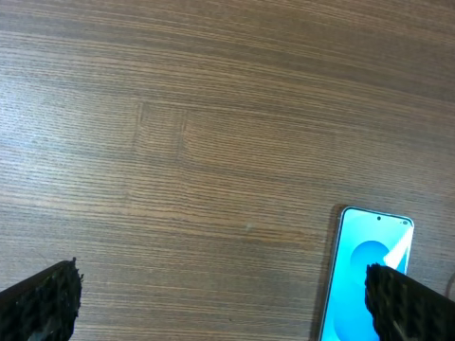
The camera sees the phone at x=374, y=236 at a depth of 0.275 meters.
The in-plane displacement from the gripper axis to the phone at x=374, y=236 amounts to 0.132 meters right and 0.101 meters down.
